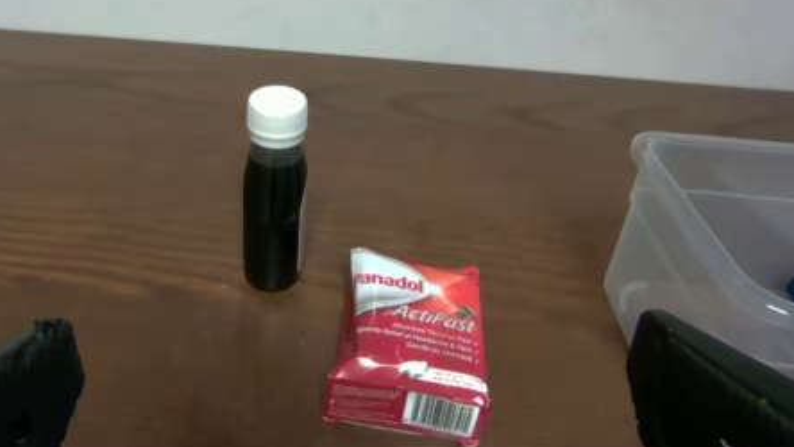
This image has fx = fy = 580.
Prompt: How far is the bottle at 278,104 from where the picture was taken?
(A) 8.7cm (B) 50.1cm (C) 28.0cm (D) 15.7cm
Response: C

Prompt: Compute the lateral displacement of the bottle at 278,104 from the center of the fingertips.
(A) right by 3.0cm (B) left by 3.0cm
Response: B

